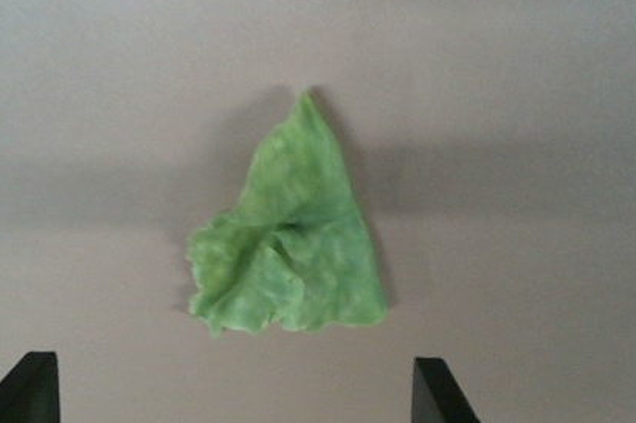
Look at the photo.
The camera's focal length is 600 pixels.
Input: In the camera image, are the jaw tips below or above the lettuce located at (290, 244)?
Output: below
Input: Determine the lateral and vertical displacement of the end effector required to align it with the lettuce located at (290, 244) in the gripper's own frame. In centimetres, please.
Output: right 1.8 centimeters; up 1.3 centimeters
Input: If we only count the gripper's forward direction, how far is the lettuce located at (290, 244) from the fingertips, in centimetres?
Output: ~11.6 centimeters
